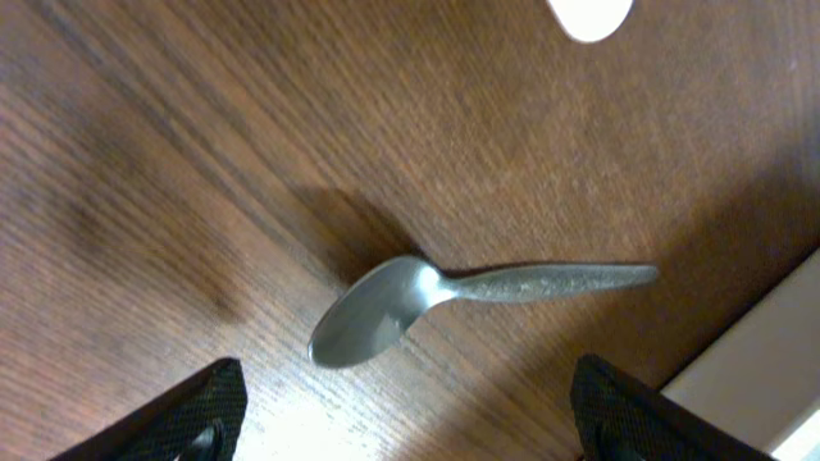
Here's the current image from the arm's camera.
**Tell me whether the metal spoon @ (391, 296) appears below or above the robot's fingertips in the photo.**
above

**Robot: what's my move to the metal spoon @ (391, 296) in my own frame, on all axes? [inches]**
left 0.2 inches, up 0.3 inches, forward 0.9 inches

